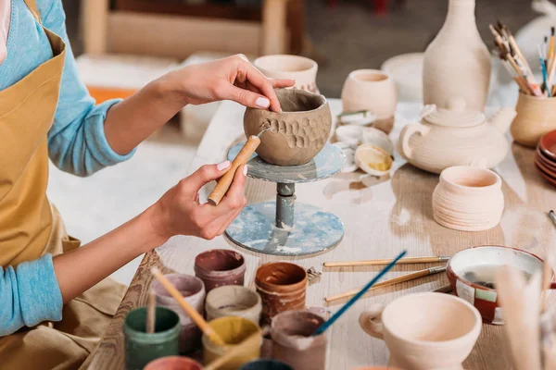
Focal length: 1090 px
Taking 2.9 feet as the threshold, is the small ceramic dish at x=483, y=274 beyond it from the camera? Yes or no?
Yes
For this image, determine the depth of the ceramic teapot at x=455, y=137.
Approximately 4.9 feet
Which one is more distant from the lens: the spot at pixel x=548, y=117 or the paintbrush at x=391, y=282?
The spot at pixel x=548, y=117
